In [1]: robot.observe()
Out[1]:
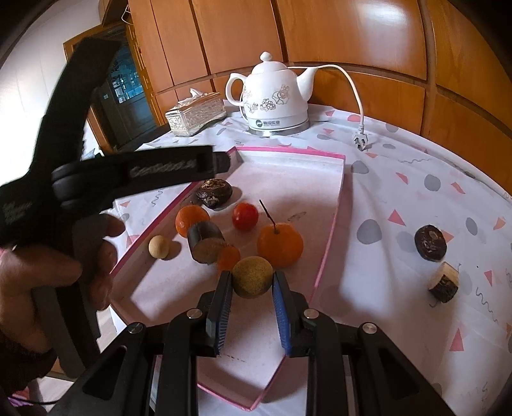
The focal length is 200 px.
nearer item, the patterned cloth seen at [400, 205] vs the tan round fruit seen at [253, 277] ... The tan round fruit.
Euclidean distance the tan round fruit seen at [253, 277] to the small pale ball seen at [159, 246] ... 5 inches.
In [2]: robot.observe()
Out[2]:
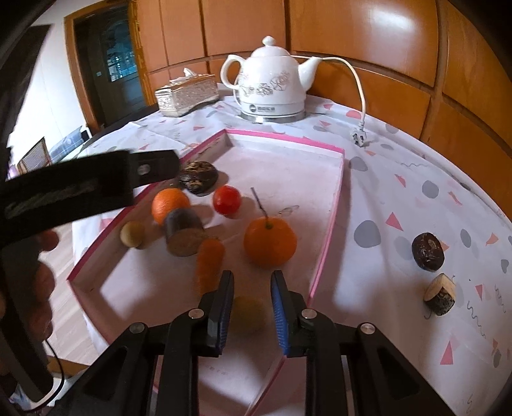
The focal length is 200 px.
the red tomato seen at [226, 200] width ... 1 inch.
